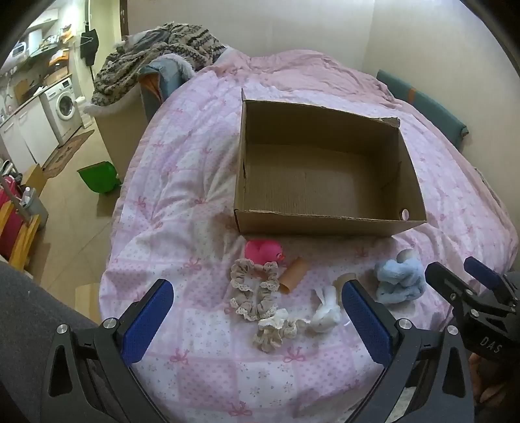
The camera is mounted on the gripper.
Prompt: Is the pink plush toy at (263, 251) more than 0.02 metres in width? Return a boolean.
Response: True

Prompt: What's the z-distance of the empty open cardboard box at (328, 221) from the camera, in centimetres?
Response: ~22.6 centimetres

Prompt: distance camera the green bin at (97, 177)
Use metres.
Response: ~0.836 metres

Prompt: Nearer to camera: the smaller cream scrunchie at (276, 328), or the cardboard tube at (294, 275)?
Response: The smaller cream scrunchie

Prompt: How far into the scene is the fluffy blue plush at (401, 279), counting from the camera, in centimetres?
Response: ~19.6 centimetres

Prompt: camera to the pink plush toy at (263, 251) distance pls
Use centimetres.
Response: ~24.4 centimetres

